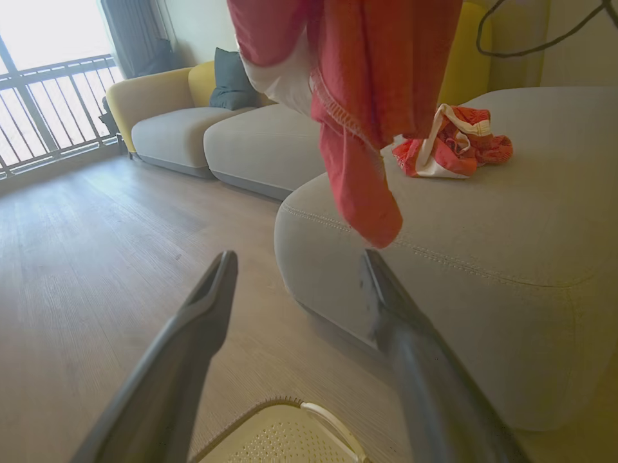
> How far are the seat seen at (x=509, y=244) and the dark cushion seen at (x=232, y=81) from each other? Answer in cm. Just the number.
198
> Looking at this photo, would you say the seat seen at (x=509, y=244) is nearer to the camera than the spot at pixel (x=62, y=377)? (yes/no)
yes
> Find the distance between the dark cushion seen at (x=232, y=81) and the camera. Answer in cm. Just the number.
196
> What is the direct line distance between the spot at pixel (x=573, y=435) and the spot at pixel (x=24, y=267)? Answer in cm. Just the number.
193
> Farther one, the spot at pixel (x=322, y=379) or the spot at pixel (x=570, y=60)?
spot at pixel (x=570, y=60)
